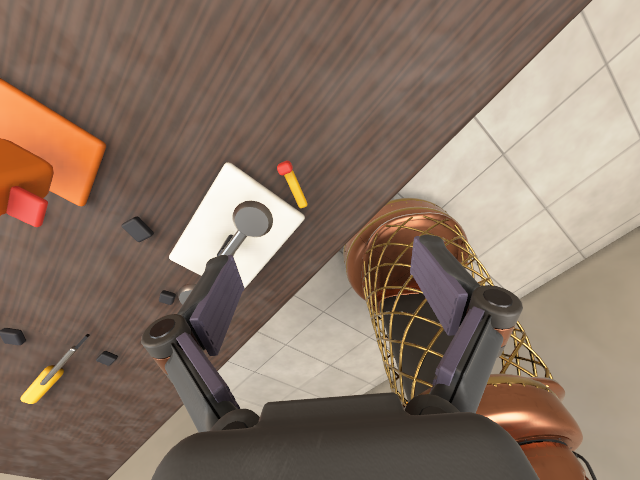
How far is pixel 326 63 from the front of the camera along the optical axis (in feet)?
0.814

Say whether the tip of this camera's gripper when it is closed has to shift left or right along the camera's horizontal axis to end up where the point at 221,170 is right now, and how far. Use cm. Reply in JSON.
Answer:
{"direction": "left", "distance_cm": 12.1}

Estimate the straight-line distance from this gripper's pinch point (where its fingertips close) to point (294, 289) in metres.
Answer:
0.283

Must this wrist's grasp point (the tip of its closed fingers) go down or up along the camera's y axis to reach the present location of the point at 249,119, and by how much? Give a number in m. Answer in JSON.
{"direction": "up", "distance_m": 0.149}

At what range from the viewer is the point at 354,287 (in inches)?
45.24

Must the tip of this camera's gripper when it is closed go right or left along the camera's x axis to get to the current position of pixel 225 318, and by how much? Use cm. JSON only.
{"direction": "left", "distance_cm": 4.8}

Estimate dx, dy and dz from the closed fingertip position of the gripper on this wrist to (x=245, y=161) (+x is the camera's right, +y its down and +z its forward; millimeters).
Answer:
(-94, -109, 161)

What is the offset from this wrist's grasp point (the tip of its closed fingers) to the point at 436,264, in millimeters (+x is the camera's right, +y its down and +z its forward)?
(49, -2, -29)

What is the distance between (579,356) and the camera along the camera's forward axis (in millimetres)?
1148

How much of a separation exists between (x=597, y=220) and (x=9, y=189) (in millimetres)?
1934

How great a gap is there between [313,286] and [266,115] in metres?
1.181

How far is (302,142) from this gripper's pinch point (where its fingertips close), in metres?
0.200

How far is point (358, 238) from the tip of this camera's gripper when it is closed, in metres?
0.926

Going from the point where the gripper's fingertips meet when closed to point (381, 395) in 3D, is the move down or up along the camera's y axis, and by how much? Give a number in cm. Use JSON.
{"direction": "down", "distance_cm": 2.3}

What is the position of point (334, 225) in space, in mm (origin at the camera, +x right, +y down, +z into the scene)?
(21, -21, 345)

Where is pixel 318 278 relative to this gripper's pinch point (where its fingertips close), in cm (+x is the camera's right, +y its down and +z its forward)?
(-1.1, 20.2, 121.5)

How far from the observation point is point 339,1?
0.224m

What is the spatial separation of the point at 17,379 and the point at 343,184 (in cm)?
79.6

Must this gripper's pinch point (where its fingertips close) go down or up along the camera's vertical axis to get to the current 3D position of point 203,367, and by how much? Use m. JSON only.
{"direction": "down", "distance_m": 0.027}

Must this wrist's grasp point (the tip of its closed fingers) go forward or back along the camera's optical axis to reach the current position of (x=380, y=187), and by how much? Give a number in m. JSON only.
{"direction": "forward", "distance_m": 0.182}
